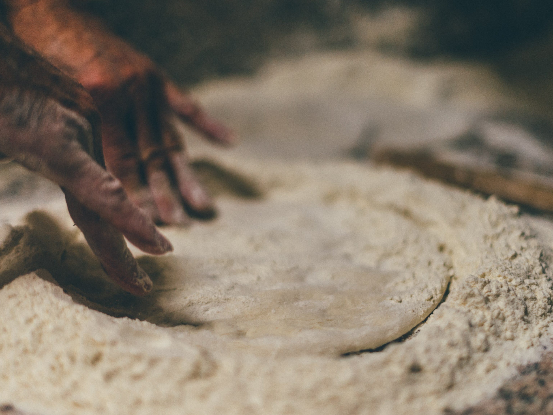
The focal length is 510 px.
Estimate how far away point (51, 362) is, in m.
0.28
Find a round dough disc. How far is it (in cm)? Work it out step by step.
Pixel: (300, 274)
Edges: (144, 267), (448, 272)
Apparent size = √((448 - 144)² + (272 - 267)²) = 304 px
Physical size ≈ 22.0 cm
Depth = focal length × physical size / apparent size = 510 × 22.0 / 304 = 36.9 cm
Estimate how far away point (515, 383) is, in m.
0.29
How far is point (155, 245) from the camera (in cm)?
30.8
